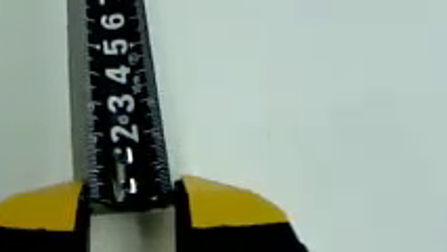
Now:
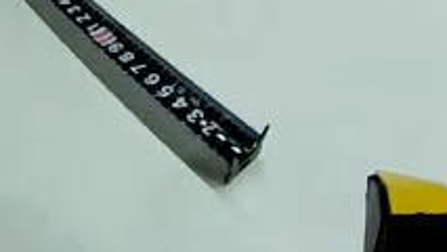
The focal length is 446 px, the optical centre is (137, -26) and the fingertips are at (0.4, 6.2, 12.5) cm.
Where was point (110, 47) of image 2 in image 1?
out of view
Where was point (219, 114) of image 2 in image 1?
[148, 121]
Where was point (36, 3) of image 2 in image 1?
out of view
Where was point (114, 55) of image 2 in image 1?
out of view
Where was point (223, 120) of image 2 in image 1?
[145, 131]
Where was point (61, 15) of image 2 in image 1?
out of view
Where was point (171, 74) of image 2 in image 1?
[138, 27]
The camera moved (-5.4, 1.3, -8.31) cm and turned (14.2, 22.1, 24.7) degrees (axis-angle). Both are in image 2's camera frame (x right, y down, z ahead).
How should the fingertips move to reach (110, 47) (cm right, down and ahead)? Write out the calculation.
In image 1: out of view, so can't triangulate
Depth: about 23.2 cm
Right of the camera = (x - centre x) * depth / focal length = (110 - 137) * 23.2 / 446 = -1.4 cm
Down from the camera = (y - centre y) * depth / focal length = (47 - (-26)) * 23.2 / 446 = 3.8 cm
Offset = (right, down, depth) - fingertips = (-1.4, 3.8, 23.2) - (0.4, 6.2, 12.5) = (-1.8, -2.4, 10.7) cm
Would the fingertips close on that exact spot? no
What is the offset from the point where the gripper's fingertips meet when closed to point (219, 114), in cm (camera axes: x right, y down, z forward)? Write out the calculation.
In image 1: (148, 121)
Lens distortion: small
With the camera's turn undone = (148, 121) rotated by (-14.2, -22.1, -24.7) degrees = (64, 282)
Parallax in y = 282 - 114 = 168 px
Pixels from centre = 282 - (-26) = 308 px
Depth = (focal length * move down - pixels from centre * move ahead) / parallax = (446 * 1.3 - 308 * (-8.31)) / 168 = (579.8 - (-2559.48)) / 168 = 3139.28 / 168 = 18.7 cm
Right of the camera: about 3.6 cm
Down from the camera: about 6.1 cm
Offset = (right, down, depth) - fingertips = (3.6, 6.1, 18.7) - (0.4, 6.2, 12.5) = (3.2, -0.1, 6.2) cm
Would the fingertips close on that exact spot? no
